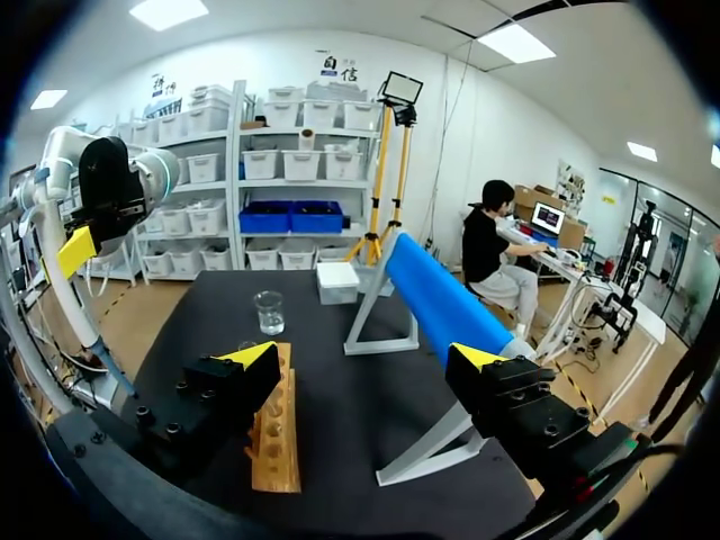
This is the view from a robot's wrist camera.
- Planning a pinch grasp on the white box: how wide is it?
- Looks like 11.0 centimetres.
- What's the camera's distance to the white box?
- The white box sits about 62.9 centimetres away.
